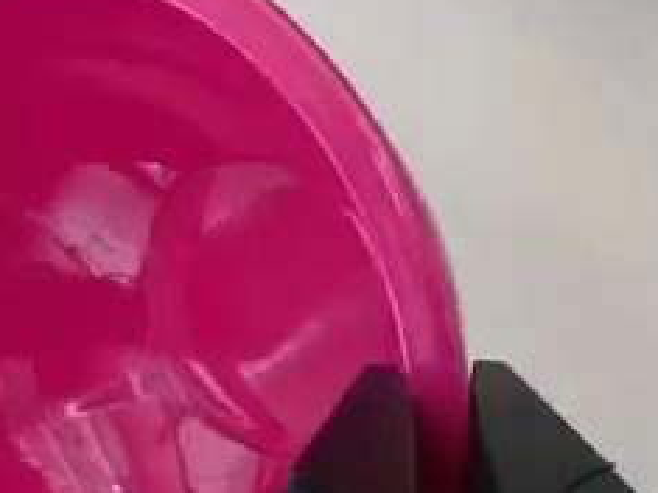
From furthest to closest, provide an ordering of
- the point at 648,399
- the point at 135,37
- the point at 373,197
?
the point at 648,399, the point at 135,37, the point at 373,197

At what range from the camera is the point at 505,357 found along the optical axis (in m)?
0.292

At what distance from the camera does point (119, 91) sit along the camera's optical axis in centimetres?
14.3

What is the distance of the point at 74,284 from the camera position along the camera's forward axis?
16.3 cm

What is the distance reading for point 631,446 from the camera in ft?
0.879

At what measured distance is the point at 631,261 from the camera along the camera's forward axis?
260 millimetres

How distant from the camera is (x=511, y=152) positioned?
0.917ft

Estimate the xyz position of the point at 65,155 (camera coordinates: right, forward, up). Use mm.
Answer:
(-45, 153, 16)

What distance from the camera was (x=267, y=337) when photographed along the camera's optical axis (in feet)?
0.492

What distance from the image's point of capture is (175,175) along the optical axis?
0.152m

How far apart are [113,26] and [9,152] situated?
0.035m

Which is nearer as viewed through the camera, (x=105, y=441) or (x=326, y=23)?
(x=105, y=441)

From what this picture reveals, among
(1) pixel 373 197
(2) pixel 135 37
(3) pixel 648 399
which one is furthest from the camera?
(3) pixel 648 399

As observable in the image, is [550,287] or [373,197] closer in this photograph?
[373,197]

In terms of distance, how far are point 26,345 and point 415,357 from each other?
0.314 ft

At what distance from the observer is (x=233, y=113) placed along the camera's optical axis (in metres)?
0.139

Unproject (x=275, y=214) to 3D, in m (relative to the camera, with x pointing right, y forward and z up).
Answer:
(-0.009, 0.144, 0.005)

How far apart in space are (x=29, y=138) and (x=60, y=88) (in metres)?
0.013

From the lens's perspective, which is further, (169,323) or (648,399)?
(648,399)

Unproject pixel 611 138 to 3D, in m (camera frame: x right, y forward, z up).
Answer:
(0.079, 0.259, 0.030)

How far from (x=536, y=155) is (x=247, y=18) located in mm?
190
